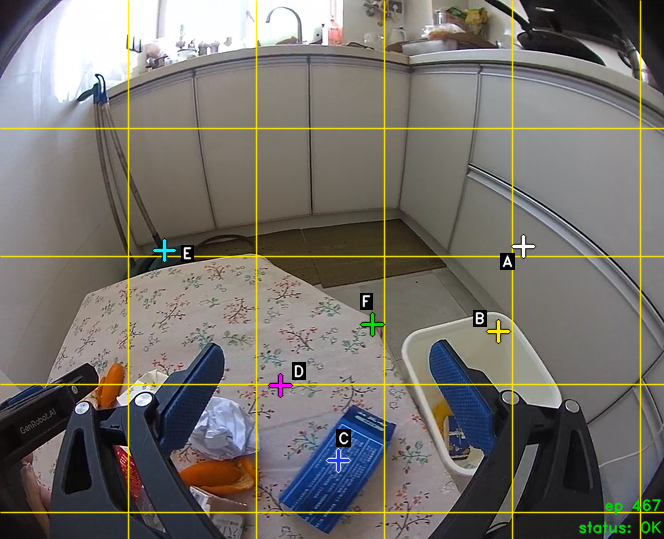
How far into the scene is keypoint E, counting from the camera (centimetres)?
Approx. 75.9 cm.
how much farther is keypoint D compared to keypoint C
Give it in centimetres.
Approx. 10.6 cm.
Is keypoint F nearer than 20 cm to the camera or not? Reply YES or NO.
NO.
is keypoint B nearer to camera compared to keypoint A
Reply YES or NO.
YES.
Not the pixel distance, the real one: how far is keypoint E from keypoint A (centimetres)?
Approx. 109.2 cm.
